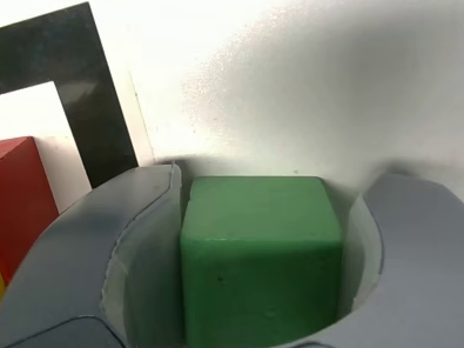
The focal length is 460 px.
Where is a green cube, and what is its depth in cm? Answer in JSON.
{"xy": [262, 235], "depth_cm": 11.2}
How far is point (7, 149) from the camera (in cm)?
13.7
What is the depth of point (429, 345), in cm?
6.2
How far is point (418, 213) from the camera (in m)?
0.091
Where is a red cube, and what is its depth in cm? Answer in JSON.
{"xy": [4, 173], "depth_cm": 13.0}
